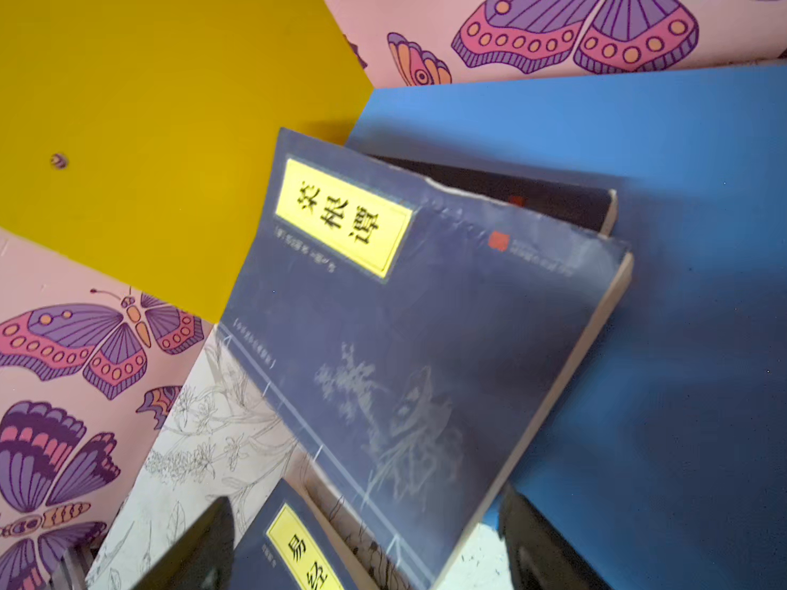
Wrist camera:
- Is 0.2 m more than the distance from the fingertips to the blue board @ column 704, row 468?
[a] Yes [b] No
- a
- The book @ column 420, row 305 is on the left or the right of the end effector?
[a] right [b] left
- a
- Wrist camera view: which way, up or down, to aim the gripper at the book @ column 420, row 305?
[a] down [b] up
- b
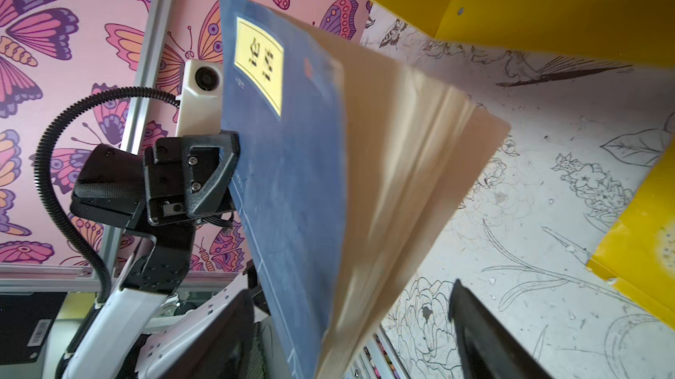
- Is 0.4 m more than the distance from the fingertips to the yellow book @ column 669, row 252?
[a] Yes [b] No
- a
